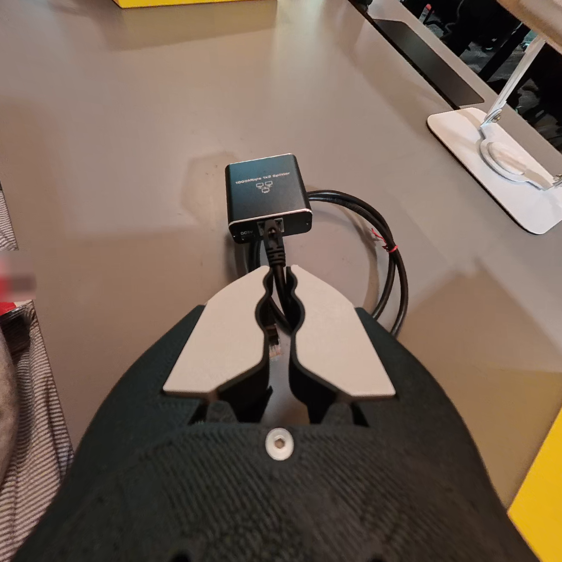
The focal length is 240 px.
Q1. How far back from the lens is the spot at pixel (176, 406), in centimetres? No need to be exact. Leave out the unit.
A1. 6

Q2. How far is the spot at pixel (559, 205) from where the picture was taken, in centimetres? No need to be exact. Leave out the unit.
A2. 34

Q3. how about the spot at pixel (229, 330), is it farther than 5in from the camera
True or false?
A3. false

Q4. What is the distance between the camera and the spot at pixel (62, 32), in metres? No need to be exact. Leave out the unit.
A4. 0.24

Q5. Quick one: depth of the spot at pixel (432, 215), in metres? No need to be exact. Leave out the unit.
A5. 0.27

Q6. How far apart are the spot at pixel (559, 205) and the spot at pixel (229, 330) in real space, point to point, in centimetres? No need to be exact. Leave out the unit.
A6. 51

